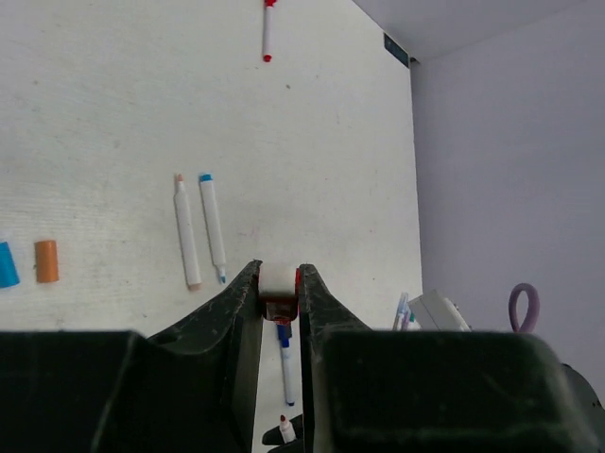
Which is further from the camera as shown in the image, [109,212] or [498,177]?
[498,177]

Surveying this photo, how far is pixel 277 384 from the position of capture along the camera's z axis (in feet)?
1.431

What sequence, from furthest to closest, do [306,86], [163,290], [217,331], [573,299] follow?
[573,299] > [306,86] > [163,290] > [217,331]

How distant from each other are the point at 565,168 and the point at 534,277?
0.670ft

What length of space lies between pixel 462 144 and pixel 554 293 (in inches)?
13.17

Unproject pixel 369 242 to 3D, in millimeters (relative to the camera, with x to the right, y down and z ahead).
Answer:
(121, 20, 612)

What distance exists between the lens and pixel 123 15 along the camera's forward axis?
0.331 metres

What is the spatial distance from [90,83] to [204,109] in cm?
11.3

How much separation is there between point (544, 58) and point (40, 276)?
0.848 metres

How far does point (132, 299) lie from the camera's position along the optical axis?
318 mm

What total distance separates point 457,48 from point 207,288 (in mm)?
746

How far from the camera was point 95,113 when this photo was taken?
30.7 cm

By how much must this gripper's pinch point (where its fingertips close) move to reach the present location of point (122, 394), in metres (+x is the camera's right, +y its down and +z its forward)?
(-0.012, -0.001, -0.114)

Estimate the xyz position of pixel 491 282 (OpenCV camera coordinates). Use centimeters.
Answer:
(38.4, 10.3, 72.4)

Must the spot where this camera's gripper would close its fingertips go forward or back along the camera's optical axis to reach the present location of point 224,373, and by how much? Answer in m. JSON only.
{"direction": "back", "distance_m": 0.083}

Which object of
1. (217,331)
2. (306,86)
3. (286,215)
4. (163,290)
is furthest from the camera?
(306,86)

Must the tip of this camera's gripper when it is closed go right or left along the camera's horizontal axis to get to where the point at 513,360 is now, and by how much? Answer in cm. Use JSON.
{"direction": "right", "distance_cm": 2.5}

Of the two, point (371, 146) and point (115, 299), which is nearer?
point (115, 299)

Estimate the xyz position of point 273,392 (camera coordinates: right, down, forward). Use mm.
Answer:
(-25, 189, 431)

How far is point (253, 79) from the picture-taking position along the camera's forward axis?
445 mm

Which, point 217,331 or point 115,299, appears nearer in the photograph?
point 217,331

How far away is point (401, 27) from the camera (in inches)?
28.36

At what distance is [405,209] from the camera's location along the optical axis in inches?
28.45

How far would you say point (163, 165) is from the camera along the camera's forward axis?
1.146ft

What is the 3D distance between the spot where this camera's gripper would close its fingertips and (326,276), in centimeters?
37.8

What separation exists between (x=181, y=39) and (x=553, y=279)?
70.4cm

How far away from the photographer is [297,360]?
0.463m
